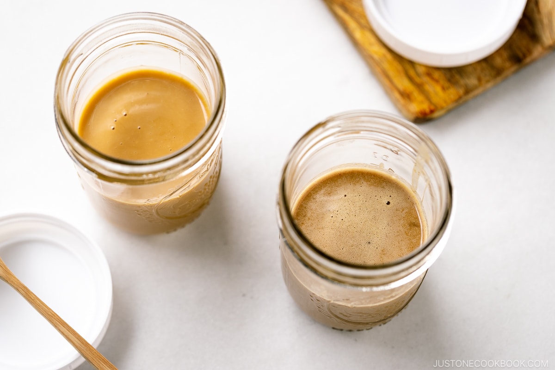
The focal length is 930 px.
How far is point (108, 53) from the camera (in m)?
0.508
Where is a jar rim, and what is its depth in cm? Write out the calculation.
Pixel: (347, 267)
Endpoints: (321, 122), (400, 284)
Span in pixels = sqrt((400 - 321)^2 + (284 - 122)^2) = 180 px
True span: about 8.5 cm
Depth = focal length * true span / span in pixels = 930 * 8.5 / 180 = 43.9 cm
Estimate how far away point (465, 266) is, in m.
0.544
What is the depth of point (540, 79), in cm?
57.6
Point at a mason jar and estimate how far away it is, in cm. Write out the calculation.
Pixel: (154, 177)
Endpoints: (127, 14), (157, 232)
Span in pixels = sqrt((157 - 127)^2 + (232 - 14)^2) = 220 px
True span: about 11.6 cm
Depth = focal length * true span / span in pixels = 930 * 11.6 / 220 = 49.0 cm
